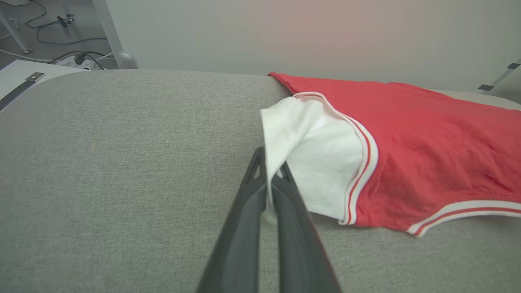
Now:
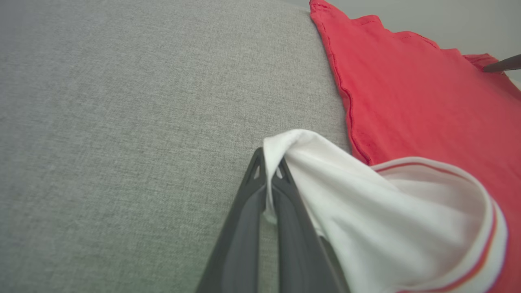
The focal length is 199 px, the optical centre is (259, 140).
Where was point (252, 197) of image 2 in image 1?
on the gripper
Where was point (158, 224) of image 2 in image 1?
out of view
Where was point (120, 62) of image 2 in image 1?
[133, 235]
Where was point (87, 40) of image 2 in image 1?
[92, 213]
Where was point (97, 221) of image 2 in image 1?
out of view
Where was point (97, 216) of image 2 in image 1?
out of view
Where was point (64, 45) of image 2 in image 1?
[70, 226]
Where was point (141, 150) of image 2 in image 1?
out of view
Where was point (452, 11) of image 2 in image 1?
[406, 42]
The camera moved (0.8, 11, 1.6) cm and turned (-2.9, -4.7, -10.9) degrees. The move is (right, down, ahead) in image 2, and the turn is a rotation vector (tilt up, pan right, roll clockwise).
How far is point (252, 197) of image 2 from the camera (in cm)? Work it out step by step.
In image 1: it moves with the camera, so can't triangulate
Depth ≈ 7.2 cm
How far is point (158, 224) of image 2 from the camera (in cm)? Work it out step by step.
In image 1: out of view, so can't triangulate
Depth ≈ 10.0 cm
